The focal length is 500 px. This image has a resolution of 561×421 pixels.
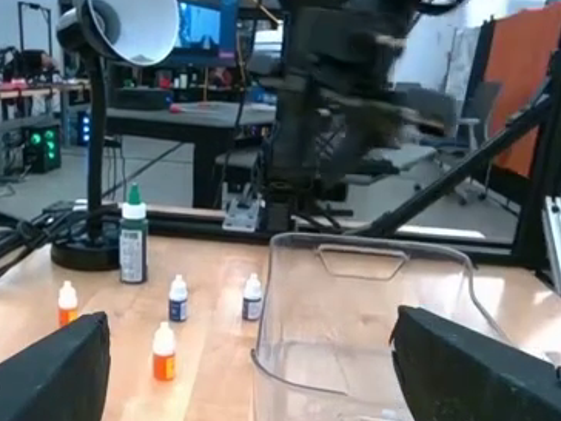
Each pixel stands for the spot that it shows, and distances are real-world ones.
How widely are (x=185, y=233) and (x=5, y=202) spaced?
3368 millimetres

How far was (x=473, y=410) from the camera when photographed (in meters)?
0.083

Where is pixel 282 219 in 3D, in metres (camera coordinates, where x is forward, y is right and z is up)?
(0.776, 0.000, -0.015)

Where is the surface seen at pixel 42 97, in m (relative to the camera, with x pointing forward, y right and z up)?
(4.772, -2.399, 1.142)

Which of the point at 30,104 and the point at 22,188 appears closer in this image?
the point at 22,188

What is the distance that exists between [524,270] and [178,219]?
1.709 feet

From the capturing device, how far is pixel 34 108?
4.725 metres

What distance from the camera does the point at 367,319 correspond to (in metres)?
0.543

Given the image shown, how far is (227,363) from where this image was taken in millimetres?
446

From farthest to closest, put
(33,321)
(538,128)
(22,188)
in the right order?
(22,188)
(538,128)
(33,321)

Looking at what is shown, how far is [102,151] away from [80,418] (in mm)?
613

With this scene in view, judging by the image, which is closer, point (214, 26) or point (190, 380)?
point (190, 380)

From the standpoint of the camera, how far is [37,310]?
49.3 centimetres

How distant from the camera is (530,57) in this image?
13.238ft

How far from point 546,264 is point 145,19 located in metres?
0.638

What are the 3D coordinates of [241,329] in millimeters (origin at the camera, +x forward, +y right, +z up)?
(510, -42, -123)

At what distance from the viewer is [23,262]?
0.608 meters

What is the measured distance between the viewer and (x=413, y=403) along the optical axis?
100 mm

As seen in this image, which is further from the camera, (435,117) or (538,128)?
(538,128)

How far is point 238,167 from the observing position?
109.1 centimetres

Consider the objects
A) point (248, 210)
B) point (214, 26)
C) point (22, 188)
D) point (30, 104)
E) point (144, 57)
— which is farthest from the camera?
point (30, 104)

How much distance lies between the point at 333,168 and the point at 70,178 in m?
4.441

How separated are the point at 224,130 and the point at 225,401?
2.732ft
